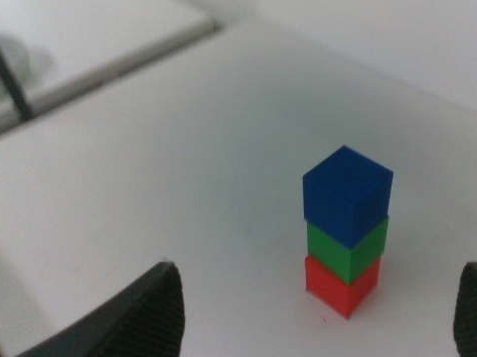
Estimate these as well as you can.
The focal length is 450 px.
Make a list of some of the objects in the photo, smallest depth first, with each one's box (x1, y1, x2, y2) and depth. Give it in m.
- blue cube: [303, 146, 394, 250]; 0.329 m
- green cube: [307, 217, 389, 285]; 0.365 m
- red cube: [305, 256, 381, 318]; 0.397 m

